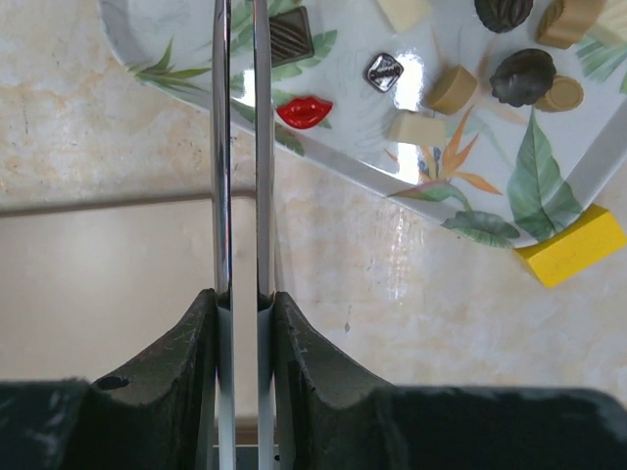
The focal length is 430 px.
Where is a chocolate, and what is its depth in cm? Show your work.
Location: (526, 72)
Endpoints: (505, 58), (542, 96)
Apparent size = √((542 - 505)² + (96 - 58)²) = 53 px
Physical size ≈ 2.8 cm
Distance = focal length · physical size / apparent size = 430 · 2.8 / 53 = 22.7 cm
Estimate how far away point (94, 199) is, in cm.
29.8
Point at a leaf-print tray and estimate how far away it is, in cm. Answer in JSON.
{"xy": [508, 183], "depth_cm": 25.9}
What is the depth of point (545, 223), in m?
0.255
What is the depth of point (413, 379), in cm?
31.6
